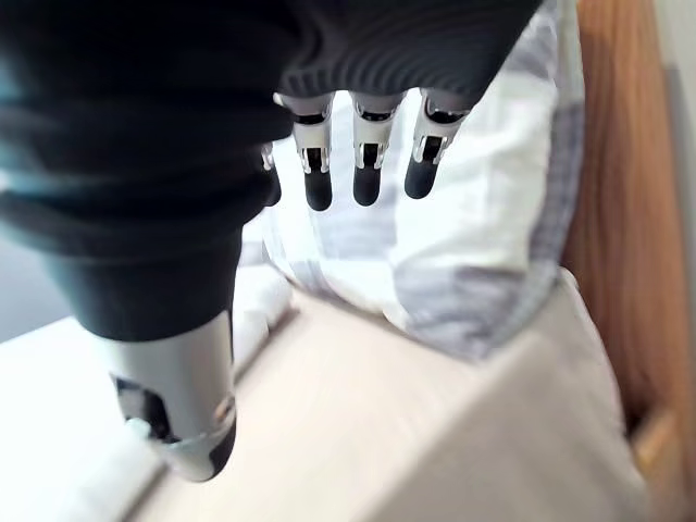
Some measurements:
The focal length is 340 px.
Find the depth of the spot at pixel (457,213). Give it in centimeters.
39.3 cm

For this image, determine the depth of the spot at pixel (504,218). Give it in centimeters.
36.9 cm

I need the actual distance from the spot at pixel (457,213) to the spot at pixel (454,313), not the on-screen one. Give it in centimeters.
11.6 cm

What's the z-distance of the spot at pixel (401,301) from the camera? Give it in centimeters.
45.9 cm

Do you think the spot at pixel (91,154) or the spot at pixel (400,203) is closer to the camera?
the spot at pixel (91,154)

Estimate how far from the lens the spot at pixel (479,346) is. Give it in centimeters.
39.1 cm

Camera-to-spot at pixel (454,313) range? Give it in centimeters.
40.2 cm

